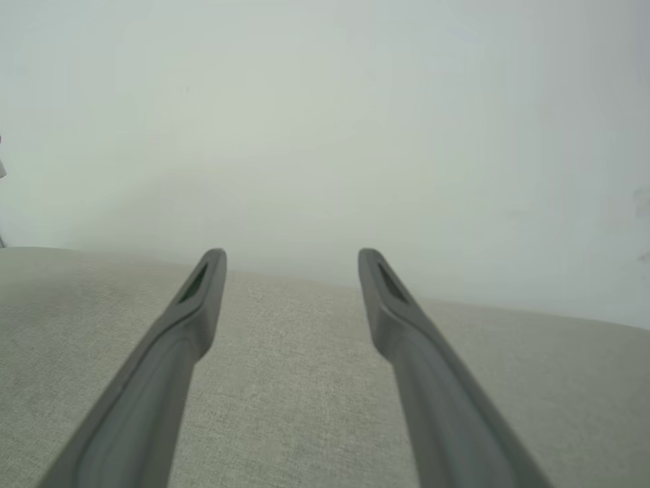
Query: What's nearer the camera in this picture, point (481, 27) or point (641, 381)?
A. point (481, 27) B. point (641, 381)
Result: B
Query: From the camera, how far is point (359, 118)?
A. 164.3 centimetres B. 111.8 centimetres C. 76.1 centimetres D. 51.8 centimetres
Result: D
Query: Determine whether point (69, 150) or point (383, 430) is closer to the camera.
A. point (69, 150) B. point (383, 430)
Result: B
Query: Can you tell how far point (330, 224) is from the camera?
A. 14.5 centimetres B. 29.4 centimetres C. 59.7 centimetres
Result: C
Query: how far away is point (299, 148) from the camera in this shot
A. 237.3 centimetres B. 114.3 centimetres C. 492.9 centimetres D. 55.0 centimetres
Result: D
